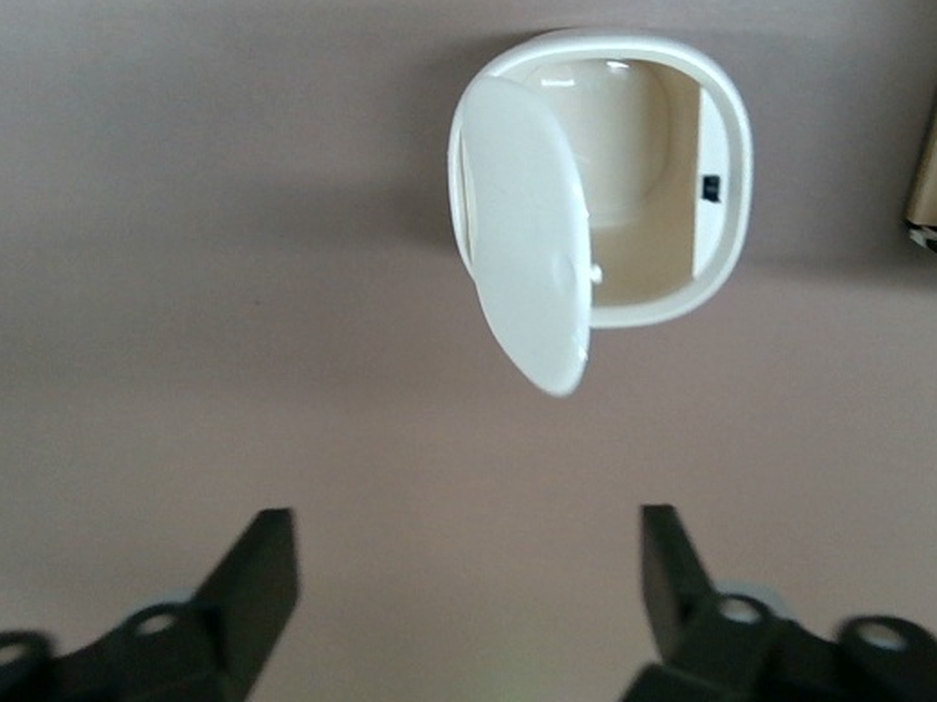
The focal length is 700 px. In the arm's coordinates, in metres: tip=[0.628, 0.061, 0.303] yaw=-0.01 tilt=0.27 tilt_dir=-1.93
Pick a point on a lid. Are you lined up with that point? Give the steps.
Lid: at (527, 237)
Spot straight below the gripper: (521, 295)
Gap right in the picture ≈ 0.003 m
Gap up in the picture ≈ 0.022 m
Picture right, in the arm's axes = (cos(yaw), sin(yaw)) = (cos(-0.01), sin(-0.01)) = (1.000, -0.010)
Picture up, in the arm's axes = (-sin(yaw), cos(yaw)) = (0.010, 1.000)
Move = gap right · picture right + gap up · picture up = 0.003 · (1.000, -0.010) + 0.022 · (0.010, 1.000) = (0.003, 0.022) m
New position = tip + move = (0.628, 0.061) + (0.003, 0.022) = (0.631, 0.083) m
Distance to move = √(0.003² + 0.022²) = 0.022 m
Lined up (within 0.02 m)? 0.022 ≥ 0.02, so no
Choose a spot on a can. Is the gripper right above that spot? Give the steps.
Can: at (628, 187)
Spot straight below the gripper: (521, 295)
Gap right in the picture ≈ 0.050 m
Gap up in the picture ≈ -0.010 m, ignoring height (the point only appears above the landing spot because of the viewpoint)
Picture right, in the arm's axes = (cos(yaw), sin(yaw)) = (cos(-0.01), sin(-0.01)) = (1.000, -0.010)
Picture up, in the arm's axes = (-sin(yaw), cos(yaw)) = (0.010, 1.000)
Move = gap right · picture right + gap up · picture up = 0.050 · (1.000, -0.010) + (-0.010) · (0.010, 1.000) = (0.050, -0.011) m
New position = tip + move = (0.628, 0.061) + (0.050, -0.011) = (0.678, 0.050) m
Distance to move = √(0.050² + (-0.011)²) = 0.051 m
Lined up (within 0.02 m)? 0.051 ≥ 0.02, so no
